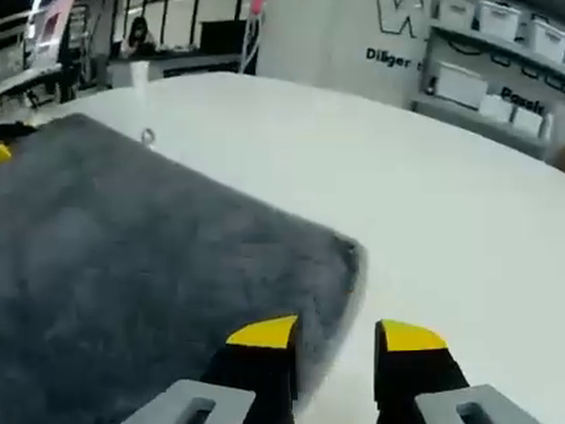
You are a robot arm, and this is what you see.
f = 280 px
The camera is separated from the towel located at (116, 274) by 0.176 metres.
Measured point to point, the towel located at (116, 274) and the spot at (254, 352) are 0.146 metres apart.
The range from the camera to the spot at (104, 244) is 0.199 metres.
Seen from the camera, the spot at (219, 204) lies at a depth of 0.260 metres.
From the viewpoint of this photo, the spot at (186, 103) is 0.601 metres away.
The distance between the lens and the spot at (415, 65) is 2.003 metres.
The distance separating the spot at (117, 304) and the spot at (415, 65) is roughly 2.609 metres.
